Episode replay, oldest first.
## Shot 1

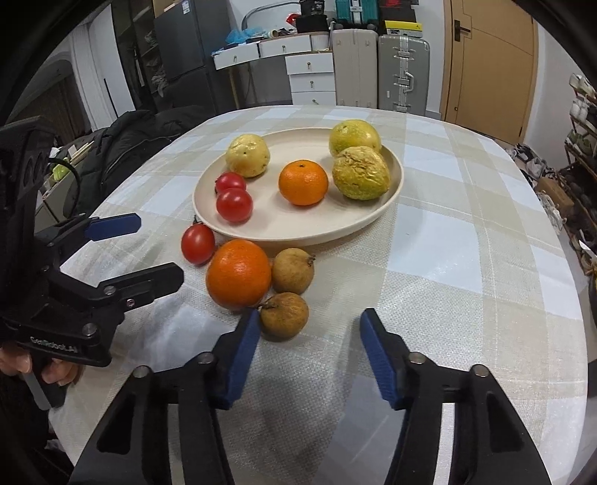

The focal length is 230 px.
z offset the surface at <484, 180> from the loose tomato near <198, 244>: 7.9 centimeters
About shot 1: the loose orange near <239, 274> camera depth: 14.7 centimeters
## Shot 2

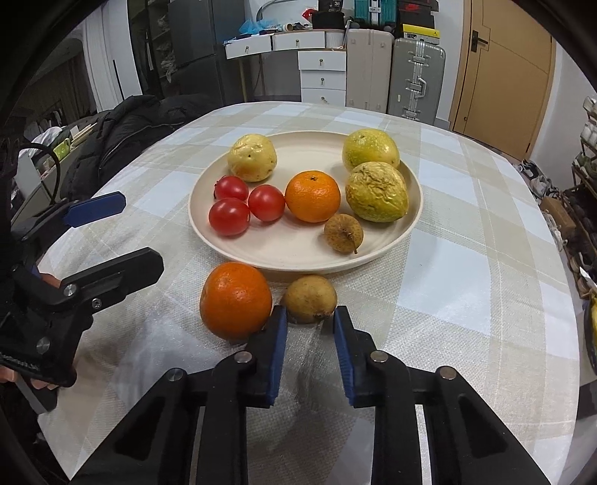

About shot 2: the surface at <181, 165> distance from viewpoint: 33.4 centimeters
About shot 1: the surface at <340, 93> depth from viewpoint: 155.8 centimeters
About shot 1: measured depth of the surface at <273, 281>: 16.6 centimeters
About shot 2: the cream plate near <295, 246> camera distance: 19.9 centimeters
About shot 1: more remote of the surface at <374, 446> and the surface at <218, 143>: the surface at <218, 143>
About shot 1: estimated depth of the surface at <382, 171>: 19.7 centimeters
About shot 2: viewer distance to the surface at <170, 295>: 17.6 centimeters
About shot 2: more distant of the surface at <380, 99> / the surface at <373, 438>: the surface at <380, 99>
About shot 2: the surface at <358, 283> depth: 18.1 centimeters
